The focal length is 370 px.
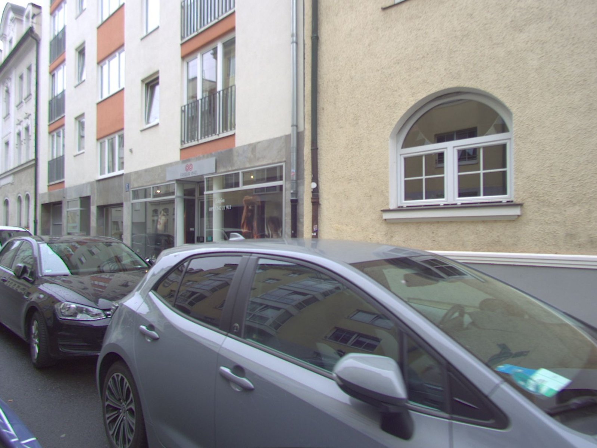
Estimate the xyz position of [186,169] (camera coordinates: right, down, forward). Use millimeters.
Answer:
(-2843, -1362, 9464)

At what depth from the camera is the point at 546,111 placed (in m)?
4.50

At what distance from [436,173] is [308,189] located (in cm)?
224

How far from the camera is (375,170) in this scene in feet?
19.5

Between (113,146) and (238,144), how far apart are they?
26.8 ft

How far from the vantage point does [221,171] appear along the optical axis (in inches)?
340

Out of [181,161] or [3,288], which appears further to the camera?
[181,161]

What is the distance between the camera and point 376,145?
5.97 m

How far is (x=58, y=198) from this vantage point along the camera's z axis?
1612 centimetres

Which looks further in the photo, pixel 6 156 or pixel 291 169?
pixel 6 156

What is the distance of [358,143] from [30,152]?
67.8 ft

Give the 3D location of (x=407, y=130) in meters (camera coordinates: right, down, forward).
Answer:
(1.72, -1.43, 5.89)

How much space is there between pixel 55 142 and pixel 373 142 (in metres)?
17.0

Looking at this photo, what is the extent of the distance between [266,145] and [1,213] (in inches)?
934

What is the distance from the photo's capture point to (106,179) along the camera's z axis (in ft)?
41.7

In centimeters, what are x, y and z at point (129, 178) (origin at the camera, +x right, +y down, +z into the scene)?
(-530, -139, 1161)

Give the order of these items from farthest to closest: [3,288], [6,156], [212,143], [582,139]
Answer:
1. [6,156]
2. [212,143]
3. [3,288]
4. [582,139]

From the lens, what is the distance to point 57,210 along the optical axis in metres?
17.6

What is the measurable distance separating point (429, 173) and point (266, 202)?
3.85m

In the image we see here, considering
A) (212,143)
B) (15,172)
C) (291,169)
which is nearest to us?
(291,169)

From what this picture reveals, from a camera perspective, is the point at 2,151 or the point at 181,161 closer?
the point at 181,161

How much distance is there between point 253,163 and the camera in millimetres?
7829

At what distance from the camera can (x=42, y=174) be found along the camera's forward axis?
17549mm
